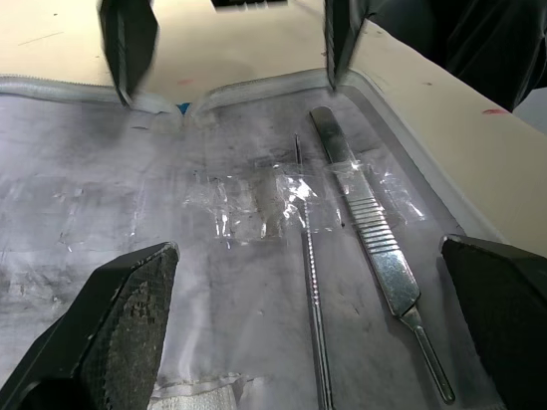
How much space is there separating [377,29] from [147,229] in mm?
182

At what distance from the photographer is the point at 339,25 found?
4.86 inches

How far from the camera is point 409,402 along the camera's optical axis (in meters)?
0.078

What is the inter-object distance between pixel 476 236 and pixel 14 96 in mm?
193

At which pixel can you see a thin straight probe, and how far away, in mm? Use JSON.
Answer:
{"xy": [313, 312], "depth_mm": 95}

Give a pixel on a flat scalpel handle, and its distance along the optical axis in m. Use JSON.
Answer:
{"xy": [379, 253], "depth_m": 0.103}

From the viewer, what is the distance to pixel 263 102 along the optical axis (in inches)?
6.49

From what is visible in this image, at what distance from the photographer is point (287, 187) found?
12.2cm

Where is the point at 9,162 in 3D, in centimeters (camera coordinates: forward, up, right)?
(13.8, 1.5, -9.4)

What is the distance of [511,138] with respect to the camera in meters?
0.135

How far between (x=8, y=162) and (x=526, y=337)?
16.0cm

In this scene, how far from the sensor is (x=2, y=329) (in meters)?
0.091

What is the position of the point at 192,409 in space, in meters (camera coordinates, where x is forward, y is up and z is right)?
(0.081, -0.043, -0.017)

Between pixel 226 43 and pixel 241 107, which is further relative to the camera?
pixel 226 43

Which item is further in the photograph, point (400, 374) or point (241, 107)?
point (241, 107)

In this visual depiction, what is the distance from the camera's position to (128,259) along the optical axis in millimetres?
81

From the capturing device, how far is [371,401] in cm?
7.9

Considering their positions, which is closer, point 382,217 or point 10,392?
point 10,392

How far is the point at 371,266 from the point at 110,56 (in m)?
0.111
